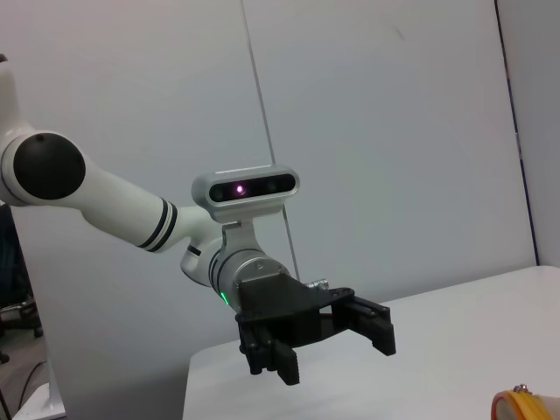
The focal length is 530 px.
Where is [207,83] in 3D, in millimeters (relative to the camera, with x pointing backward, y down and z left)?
(-854, -206, 126)

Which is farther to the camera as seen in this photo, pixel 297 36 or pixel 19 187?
pixel 297 36

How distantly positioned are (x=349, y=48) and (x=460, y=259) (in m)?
0.415

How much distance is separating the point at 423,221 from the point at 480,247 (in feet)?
0.379

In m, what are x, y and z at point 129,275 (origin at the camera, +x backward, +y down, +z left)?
(-0.870, 0.104, 0.255)

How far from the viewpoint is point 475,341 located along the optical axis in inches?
26.82

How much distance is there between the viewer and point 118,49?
32.69 inches

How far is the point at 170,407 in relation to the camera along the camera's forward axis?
0.902m

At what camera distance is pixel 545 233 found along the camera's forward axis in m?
0.919

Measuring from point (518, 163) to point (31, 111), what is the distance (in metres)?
0.813

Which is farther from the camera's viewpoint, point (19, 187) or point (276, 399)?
point (276, 399)

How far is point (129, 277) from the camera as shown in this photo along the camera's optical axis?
87.0 cm

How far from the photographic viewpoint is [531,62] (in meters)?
0.862

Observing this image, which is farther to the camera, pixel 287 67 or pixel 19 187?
pixel 287 67

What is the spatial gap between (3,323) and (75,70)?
111.65 inches

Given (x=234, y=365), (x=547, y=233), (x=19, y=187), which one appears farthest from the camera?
(x=547, y=233)

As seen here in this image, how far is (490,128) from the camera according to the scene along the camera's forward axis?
3.045 feet

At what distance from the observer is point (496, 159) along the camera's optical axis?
93.6 cm

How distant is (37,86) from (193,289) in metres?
0.400

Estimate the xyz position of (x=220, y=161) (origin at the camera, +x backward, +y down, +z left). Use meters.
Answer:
(-0.872, -0.082, 0.109)

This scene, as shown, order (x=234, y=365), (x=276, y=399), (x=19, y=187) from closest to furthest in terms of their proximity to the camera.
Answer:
(x=19, y=187) → (x=276, y=399) → (x=234, y=365)

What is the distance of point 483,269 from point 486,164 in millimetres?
187

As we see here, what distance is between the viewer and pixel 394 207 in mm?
924
